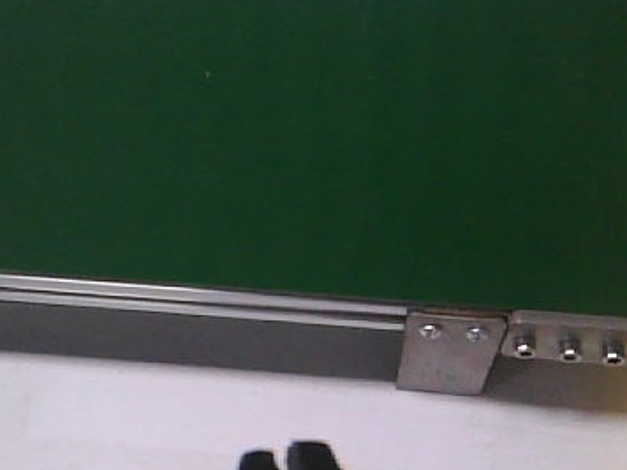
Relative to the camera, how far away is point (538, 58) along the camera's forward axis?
34.2cm

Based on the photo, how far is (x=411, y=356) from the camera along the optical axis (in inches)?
12.46

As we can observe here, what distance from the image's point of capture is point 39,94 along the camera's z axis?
338mm

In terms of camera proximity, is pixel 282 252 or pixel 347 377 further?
pixel 347 377

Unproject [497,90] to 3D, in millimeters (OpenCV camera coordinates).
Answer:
(69, -54, 335)

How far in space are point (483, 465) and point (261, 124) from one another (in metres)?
0.155

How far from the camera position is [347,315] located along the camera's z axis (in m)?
0.295

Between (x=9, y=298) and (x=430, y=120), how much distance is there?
16.7 cm

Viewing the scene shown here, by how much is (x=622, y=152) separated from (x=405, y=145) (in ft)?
0.252

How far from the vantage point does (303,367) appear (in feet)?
1.140

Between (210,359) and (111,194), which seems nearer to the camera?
(111,194)

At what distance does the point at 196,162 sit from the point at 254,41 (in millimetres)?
61

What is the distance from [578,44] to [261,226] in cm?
14.5

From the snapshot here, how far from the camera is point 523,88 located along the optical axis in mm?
335

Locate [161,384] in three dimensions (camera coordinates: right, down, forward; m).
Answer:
(-0.062, 0.061, 0.351)

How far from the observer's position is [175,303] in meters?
0.300

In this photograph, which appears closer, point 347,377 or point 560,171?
point 560,171

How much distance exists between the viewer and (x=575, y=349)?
0.955ft

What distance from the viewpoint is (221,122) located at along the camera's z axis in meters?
0.330

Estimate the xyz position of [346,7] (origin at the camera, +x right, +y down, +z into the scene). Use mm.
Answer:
(13, -92, 357)

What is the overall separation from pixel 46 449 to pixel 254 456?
25.8cm
